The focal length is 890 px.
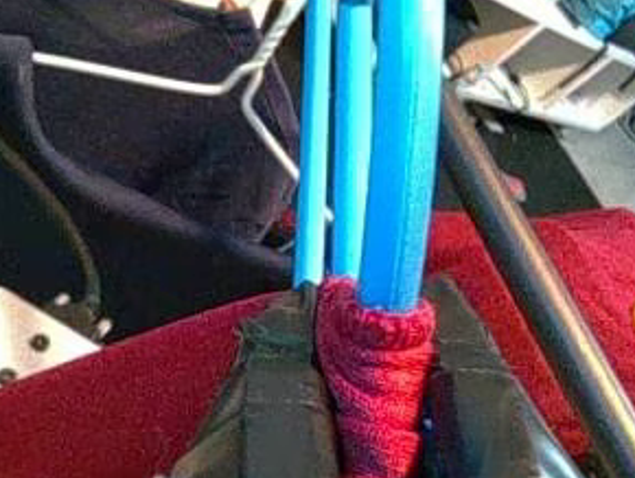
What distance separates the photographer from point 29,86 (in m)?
0.341

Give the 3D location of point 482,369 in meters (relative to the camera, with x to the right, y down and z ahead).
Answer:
(0.015, 0.012, 0.080)

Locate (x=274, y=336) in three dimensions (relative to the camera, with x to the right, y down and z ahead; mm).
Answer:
(-4, 9, 85)

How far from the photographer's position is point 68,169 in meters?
0.358

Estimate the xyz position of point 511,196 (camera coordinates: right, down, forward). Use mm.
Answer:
(74, -17, 345)

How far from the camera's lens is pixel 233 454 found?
7.2cm

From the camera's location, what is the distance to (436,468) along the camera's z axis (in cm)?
7.7

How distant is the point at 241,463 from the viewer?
71 millimetres

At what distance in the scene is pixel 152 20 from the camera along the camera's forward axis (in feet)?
1.623

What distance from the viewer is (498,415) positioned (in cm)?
7.6

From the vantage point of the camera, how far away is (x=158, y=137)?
0.519 meters

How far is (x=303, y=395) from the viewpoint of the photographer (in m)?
0.078
